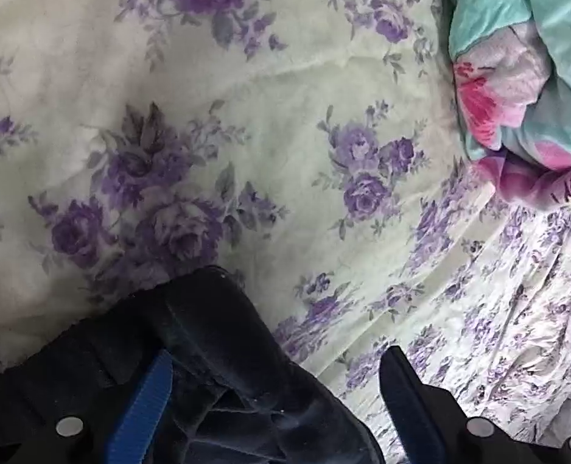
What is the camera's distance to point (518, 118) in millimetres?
142

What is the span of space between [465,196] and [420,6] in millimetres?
116

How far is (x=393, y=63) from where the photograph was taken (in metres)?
0.138

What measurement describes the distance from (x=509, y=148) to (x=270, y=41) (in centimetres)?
13.7

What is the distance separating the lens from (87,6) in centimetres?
7.2

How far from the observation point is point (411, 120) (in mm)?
154

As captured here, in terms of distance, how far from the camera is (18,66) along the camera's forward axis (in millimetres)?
69

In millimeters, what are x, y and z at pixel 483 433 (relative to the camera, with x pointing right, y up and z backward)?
(45, -44, -67)

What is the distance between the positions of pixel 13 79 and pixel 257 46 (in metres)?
0.072

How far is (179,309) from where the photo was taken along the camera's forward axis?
0.356ft

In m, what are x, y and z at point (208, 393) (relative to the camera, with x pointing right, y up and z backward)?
(-0.027, -0.057, -0.123)

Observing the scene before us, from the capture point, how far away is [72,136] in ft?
0.285

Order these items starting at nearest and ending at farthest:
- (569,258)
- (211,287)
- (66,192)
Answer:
(66,192), (211,287), (569,258)

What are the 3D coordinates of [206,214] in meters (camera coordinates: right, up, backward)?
(-0.026, 0.006, -0.120)

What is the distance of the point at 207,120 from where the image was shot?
0.356ft

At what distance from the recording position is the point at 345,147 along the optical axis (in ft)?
0.459

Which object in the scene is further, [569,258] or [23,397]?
[569,258]

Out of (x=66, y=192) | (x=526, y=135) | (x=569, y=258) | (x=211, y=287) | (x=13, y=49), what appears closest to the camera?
(x=13, y=49)

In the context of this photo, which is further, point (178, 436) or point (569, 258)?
point (569, 258)

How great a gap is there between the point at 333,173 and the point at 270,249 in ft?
0.123

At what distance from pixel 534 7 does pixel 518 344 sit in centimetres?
58.1

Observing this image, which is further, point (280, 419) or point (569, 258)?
point (569, 258)

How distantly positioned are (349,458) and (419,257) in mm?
125
